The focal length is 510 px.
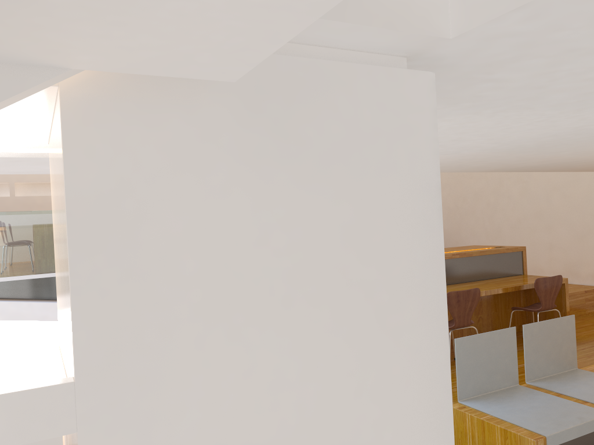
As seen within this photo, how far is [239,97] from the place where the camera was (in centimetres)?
57

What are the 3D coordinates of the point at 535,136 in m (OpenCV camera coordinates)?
(0.73, -0.26, 1.58)

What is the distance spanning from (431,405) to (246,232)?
0.35 meters

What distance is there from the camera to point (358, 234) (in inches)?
25.1

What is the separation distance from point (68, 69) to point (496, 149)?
1.69 m

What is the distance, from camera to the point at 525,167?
108 inches

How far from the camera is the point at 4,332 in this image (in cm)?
943

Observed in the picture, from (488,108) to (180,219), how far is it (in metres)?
0.82

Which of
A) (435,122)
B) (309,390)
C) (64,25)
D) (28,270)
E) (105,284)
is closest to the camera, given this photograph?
(64,25)

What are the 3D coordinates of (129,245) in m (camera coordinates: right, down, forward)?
(-0.17, 0.02, 0.51)

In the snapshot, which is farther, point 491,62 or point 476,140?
point 476,140

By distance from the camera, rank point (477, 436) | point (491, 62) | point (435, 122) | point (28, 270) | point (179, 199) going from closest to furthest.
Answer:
point (179, 199) < point (435, 122) < point (491, 62) < point (477, 436) < point (28, 270)

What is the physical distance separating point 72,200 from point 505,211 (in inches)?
313

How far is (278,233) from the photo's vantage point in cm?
59

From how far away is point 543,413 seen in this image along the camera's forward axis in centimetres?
248

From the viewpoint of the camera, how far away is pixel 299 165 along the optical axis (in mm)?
602

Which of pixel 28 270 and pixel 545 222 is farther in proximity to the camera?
pixel 545 222

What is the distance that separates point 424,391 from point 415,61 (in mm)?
461

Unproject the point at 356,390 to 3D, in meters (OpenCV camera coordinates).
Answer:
(0.07, 0.21, 0.63)

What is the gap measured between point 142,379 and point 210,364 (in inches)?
2.8

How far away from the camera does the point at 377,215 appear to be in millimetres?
652

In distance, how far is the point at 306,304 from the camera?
1.98 feet

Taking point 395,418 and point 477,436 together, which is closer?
point 395,418
